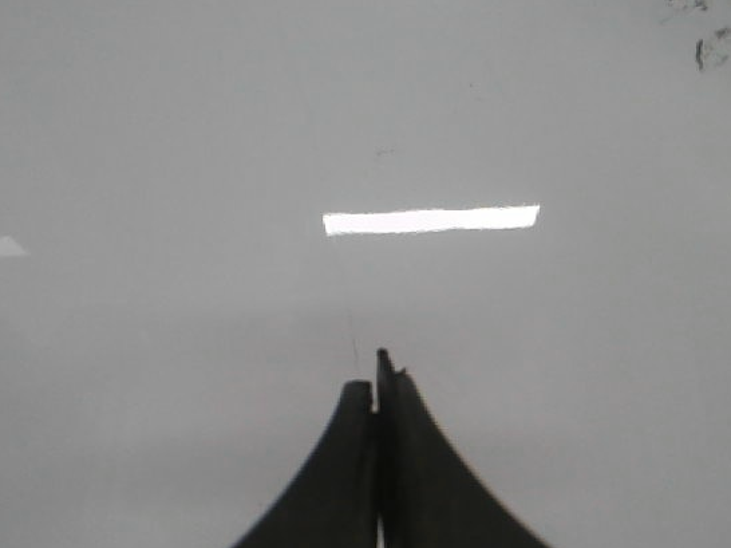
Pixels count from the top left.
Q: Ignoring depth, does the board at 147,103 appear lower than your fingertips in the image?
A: No.
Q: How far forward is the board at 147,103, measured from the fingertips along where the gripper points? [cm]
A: Around 22.7 cm to go.
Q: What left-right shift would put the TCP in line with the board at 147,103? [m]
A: Looks like 0.112 m left.
